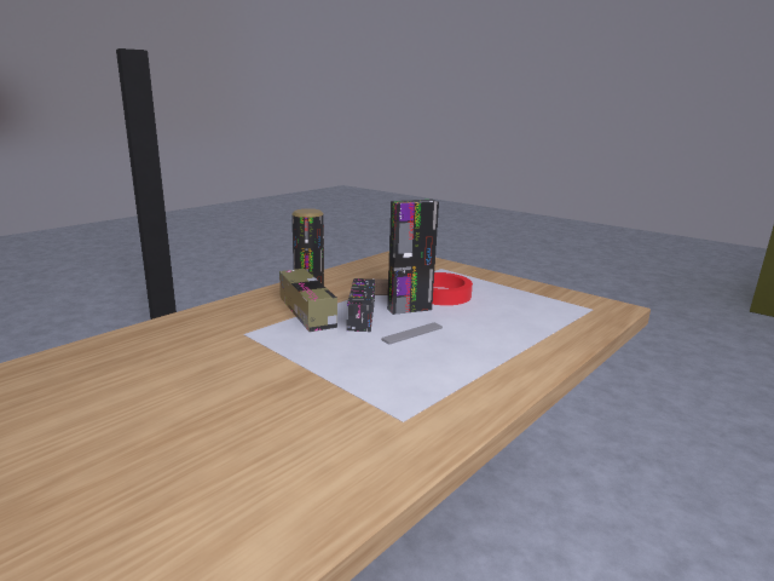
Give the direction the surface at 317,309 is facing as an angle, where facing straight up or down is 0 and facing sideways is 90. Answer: 90 degrees
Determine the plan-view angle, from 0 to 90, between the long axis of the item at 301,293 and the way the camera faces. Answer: 27 degrees
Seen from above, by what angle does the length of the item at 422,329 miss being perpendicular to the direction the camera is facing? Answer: 39 degrees
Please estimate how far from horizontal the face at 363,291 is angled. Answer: 0 degrees
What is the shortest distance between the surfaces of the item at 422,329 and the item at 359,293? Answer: 0.029m
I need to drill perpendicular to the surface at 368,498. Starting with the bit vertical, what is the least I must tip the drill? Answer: 0 degrees
